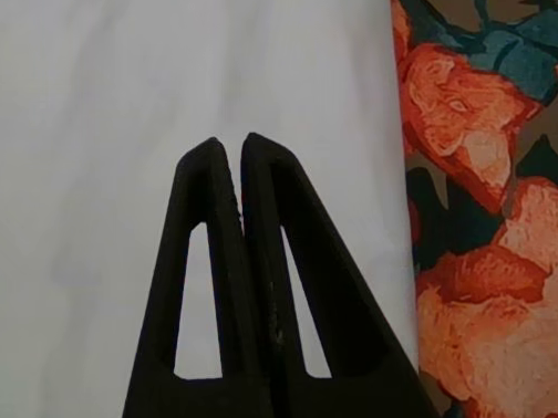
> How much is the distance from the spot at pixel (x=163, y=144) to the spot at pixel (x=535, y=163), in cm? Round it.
It comes to 15 cm.
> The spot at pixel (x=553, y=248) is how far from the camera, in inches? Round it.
The spot at pixel (x=553, y=248) sits about 11 in away.
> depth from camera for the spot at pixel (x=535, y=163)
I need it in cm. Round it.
The spot at pixel (x=535, y=163) sits about 30 cm away.
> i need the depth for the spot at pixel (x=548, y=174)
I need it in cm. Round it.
30 cm or so.
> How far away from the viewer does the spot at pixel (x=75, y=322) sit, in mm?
Roughly 267 mm from the viewpoint.
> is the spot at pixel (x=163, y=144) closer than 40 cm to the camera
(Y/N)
Y
